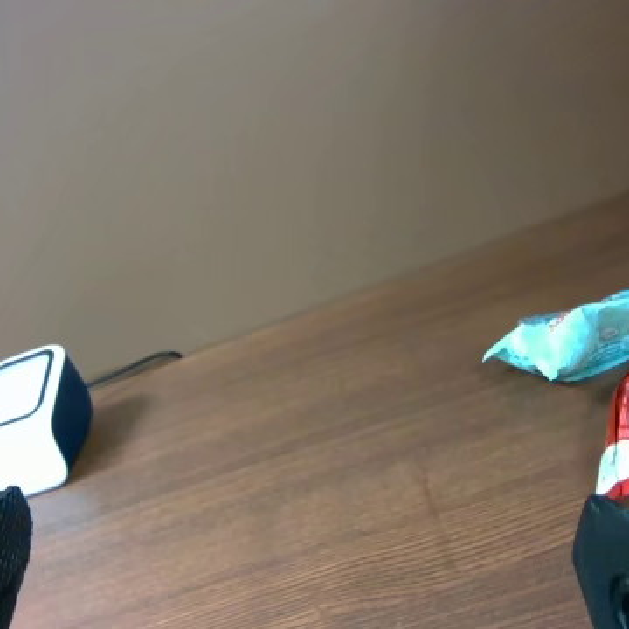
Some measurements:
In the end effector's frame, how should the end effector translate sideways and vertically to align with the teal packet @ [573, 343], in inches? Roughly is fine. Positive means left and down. (-7, 4)
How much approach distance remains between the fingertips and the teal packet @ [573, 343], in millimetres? 246
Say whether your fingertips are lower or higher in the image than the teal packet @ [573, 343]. lower
